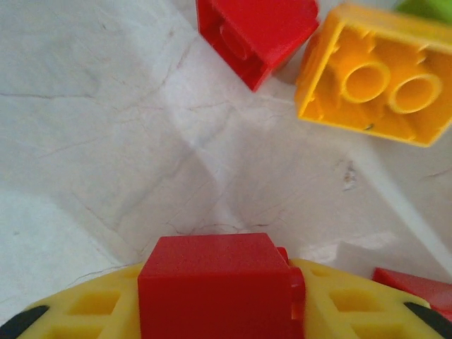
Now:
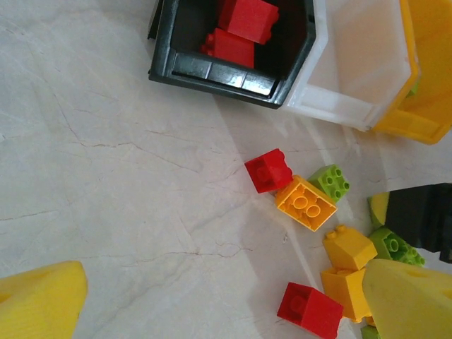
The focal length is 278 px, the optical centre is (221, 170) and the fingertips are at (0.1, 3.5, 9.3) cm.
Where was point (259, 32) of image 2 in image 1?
out of view
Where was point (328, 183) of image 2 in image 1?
out of view
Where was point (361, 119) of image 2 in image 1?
out of view
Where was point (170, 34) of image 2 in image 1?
out of view
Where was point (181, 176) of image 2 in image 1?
[58, 118]
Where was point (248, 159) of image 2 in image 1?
[195, 17]
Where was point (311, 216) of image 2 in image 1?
[411, 110]
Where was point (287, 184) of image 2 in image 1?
[308, 44]
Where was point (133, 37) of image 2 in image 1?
out of view
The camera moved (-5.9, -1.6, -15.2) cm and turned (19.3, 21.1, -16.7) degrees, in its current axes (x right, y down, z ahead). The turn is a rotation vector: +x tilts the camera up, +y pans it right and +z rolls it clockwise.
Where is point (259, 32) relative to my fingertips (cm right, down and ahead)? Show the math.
Same point in image 1: out of view, so can't triangulate
Estimated depth ≈ 24.3 cm
Right of the camera = (x - centre x) × depth / focal length = (259 - 221) × 24.3 / 278 = 3.3 cm
Down from the camera = (y - centre y) × depth / focal length = (32 - 170) × 24.3 / 278 = -12.1 cm
From the fingertips = (right, down, depth) - fingertips = (3.3, -12.1, 24.3) - (0.1, 3.5, 9.3) = (3.2, -15.6, 15.0) cm
Would closing now pinch that exact spot? no
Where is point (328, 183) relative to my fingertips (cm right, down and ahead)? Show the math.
Same point in image 1: out of view, so can't triangulate
Estimated depth ≈ 27.0 cm
Right of the camera = (x - centre x) × depth / focal length = (328 - 221) × 27.0 / 278 = 10.4 cm
Down from the camera = (y - centre y) × depth / focal length = (183 - 170) × 27.0 / 278 = 1.3 cm
From the fingertips = (right, down, depth) - fingertips = (10.4, 1.3, 27.0) - (0.1, 3.5, 9.3) = (10.3, -2.2, 17.7) cm
Would closing now pinch that exact spot? no
